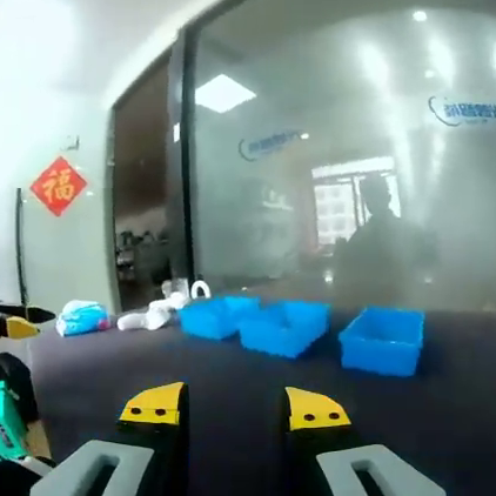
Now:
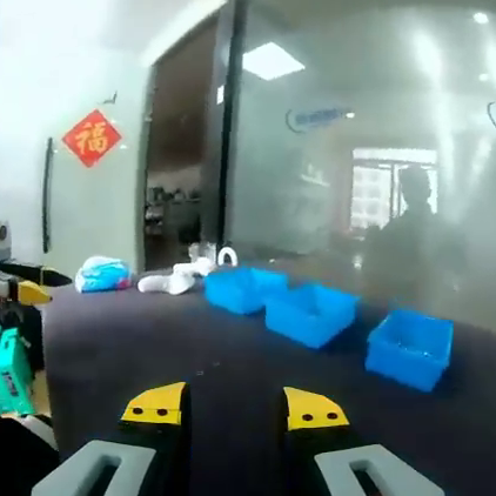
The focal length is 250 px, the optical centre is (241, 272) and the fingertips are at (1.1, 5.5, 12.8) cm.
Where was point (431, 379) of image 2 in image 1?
[410, 364]
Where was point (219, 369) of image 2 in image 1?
[203, 389]
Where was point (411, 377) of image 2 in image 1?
[390, 366]
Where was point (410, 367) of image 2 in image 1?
[387, 357]
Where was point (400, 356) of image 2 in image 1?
[376, 349]
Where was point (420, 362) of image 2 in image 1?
[396, 351]
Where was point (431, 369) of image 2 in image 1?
[408, 355]
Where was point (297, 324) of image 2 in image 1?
[272, 339]
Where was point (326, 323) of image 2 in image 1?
[299, 334]
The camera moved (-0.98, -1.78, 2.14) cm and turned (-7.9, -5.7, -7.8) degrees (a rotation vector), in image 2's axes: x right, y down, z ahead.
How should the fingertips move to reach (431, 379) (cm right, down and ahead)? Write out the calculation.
Same point in image 1: (410, 364)
Lens distortion: too large to triangulate
Depth by eye: about 22.1 cm
Right of the camera: about 23.7 cm
Down from the camera: about 13.3 cm
From the fingertips = (right, down, depth) - fingertips = (23.7, 13.3, 22.1) - (1.1, 5.5, 12.8) = (22.6, 7.8, 9.3) cm
Between the fingers? no
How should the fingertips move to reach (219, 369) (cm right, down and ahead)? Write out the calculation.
Same point in image 1: (203, 389)
Lens distortion: too large to triangulate
Depth by eye: about 29.9 cm
Right of the camera: about -2.8 cm
Down from the camera: about 12.4 cm
From the fingertips = (right, down, depth) - fingertips = (-2.8, 12.4, 29.9) - (1.1, 5.5, 12.8) = (-3.9, 6.9, 17.1) cm
Between the fingers? no
